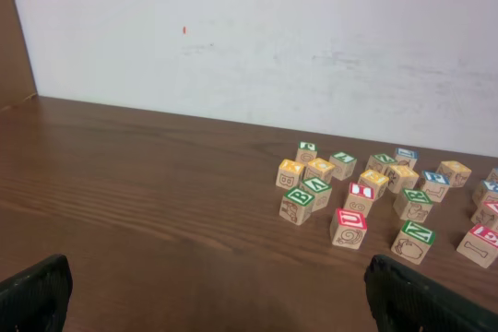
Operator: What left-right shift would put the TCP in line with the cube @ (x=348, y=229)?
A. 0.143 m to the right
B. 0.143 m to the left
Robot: A
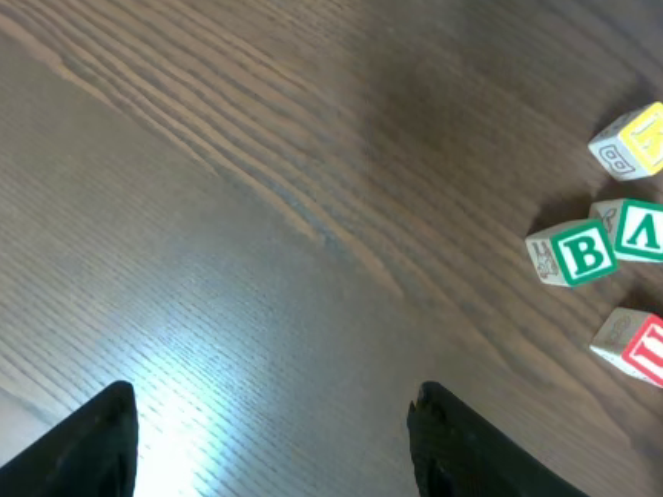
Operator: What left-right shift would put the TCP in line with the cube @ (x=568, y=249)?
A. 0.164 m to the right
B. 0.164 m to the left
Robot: A
